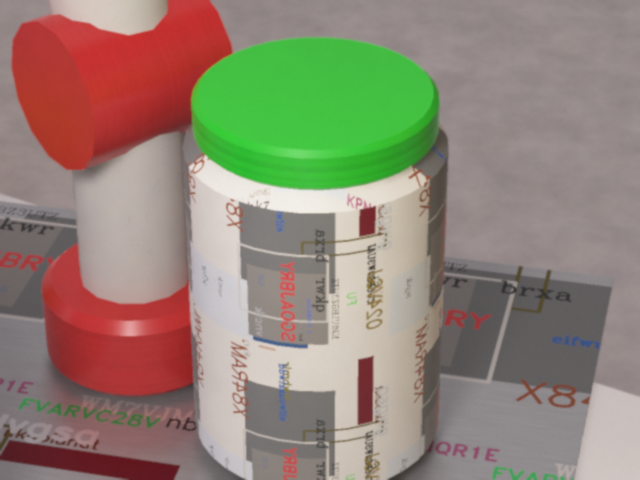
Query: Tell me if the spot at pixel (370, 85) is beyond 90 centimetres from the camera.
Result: no
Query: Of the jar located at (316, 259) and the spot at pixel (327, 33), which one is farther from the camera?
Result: the spot at pixel (327, 33)
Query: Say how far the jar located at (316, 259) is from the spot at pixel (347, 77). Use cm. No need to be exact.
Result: 7 centimetres
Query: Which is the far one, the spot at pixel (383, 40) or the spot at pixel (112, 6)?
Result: the spot at pixel (383, 40)
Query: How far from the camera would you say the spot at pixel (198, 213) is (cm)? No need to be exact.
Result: 66 centimetres
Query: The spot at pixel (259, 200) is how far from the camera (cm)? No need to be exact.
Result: 63 centimetres
